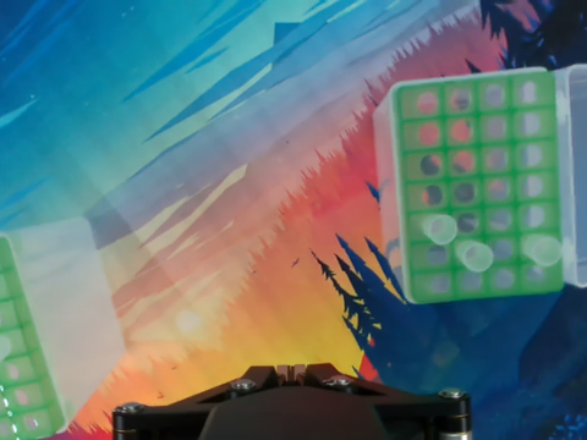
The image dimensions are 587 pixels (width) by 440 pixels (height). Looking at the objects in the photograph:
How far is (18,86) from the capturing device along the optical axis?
17.32 inches

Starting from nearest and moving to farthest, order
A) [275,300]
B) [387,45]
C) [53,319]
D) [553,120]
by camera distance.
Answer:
[553,120] → [53,319] → [387,45] → [275,300]

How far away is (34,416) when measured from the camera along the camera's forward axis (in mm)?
329

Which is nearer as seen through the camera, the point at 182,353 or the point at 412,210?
the point at 412,210

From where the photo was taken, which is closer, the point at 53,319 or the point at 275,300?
the point at 53,319

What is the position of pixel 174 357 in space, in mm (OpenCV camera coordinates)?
(-100, 115, 463)

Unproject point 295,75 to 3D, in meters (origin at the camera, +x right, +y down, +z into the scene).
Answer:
(0.001, -0.113, 0.432)

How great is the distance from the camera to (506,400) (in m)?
0.460

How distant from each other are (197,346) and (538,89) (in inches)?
12.60

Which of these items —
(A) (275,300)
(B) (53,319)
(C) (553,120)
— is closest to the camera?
(C) (553,120)

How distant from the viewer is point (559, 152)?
0.989ft

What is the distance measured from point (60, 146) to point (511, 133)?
33.7 cm

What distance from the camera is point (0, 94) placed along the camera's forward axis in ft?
1.447

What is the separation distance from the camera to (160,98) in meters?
0.438

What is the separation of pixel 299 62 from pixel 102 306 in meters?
0.254

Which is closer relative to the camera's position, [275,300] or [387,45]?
[387,45]

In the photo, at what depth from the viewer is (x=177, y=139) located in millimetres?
441

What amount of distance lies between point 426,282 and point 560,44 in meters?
0.237

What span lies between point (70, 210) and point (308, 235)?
19.4 cm

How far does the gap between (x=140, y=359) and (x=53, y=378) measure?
134 millimetres

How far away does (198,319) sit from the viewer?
0.458 metres

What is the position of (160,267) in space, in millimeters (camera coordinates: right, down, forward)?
(-109, 39, 454)

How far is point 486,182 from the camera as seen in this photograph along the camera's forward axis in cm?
30.5
